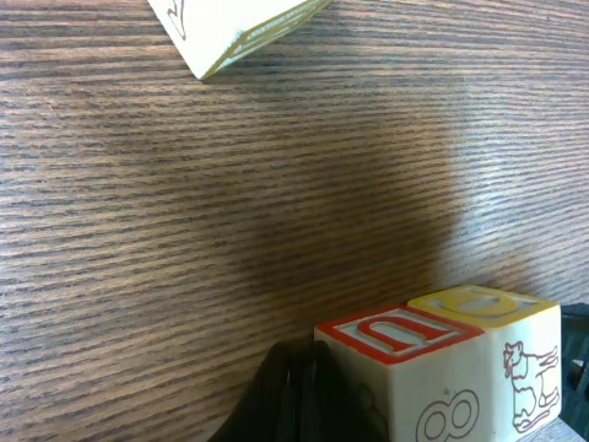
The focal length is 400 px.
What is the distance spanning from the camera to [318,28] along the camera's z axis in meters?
0.100

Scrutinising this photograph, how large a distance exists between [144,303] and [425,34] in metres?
0.107

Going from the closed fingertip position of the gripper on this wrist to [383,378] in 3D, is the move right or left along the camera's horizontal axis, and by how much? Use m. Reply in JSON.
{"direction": "right", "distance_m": 0.017}

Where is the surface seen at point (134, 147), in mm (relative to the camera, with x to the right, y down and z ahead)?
(-33, -15, 82)

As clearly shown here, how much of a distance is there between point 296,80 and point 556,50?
11.6 centimetres

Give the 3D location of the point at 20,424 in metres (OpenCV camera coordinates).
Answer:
(-0.051, 0.038, 0.074)

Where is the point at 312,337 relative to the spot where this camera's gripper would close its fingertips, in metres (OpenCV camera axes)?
(0.004, -0.004, 0.008)

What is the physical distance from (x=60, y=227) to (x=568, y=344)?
0.133m

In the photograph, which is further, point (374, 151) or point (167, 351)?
point (374, 151)

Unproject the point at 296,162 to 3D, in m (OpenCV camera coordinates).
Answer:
(0.000, -0.014, 0.099)

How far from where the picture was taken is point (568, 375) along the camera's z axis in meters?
0.118

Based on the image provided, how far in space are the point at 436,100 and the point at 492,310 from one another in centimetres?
6.3

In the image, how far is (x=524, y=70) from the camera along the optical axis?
0.140 meters

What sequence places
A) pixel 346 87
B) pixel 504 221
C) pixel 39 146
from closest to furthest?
pixel 39 146, pixel 346 87, pixel 504 221

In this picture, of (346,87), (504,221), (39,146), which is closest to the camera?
(39,146)

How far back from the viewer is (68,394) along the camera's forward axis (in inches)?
3.06

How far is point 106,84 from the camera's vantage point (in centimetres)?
7.9

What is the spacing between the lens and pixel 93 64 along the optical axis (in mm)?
78

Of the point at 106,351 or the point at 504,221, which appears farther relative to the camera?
the point at 504,221

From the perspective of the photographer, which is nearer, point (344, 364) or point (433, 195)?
point (344, 364)

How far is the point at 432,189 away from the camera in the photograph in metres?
0.121

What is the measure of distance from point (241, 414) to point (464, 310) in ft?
0.229

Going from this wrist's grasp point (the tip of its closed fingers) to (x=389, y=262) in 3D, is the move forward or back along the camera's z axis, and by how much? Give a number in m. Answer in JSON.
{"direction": "forward", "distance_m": 0.019}

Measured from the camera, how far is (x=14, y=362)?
7.3cm

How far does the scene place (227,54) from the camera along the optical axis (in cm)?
7.4

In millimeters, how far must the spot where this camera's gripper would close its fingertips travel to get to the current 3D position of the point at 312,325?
11

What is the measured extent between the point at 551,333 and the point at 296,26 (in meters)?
0.100
